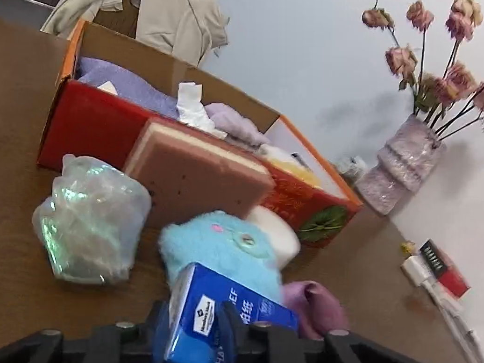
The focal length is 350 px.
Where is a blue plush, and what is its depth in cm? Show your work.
Pixel: (221, 249)
Endpoints: (158, 245), (277, 260)
Apparent span = sqrt((277 - 158)^2 + (260 - 245)^2) = 120 px
Physical span: about 8.4 cm
Distance from the camera = focal length * physical span / apparent span = 350 * 8.4 / 120 = 24.5 cm
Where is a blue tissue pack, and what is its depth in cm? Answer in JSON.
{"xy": [185, 342], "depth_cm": 13.7}
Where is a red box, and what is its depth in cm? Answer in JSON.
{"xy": [84, 123], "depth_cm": 22.3}
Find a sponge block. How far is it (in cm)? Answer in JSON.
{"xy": [197, 174], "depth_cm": 23.3}
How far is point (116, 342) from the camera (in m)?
0.091
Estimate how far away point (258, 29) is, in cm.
148.7
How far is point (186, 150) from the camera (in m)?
0.220
